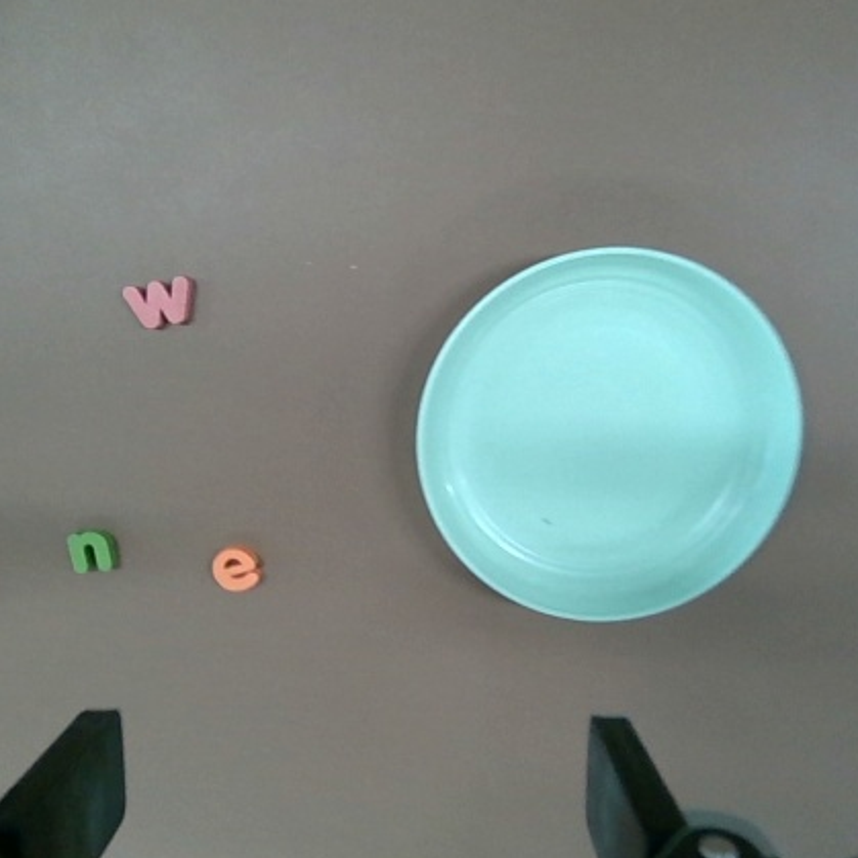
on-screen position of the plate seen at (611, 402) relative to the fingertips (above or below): above
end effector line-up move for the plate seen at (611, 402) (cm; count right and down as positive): [12, -5]
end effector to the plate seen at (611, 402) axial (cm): 27
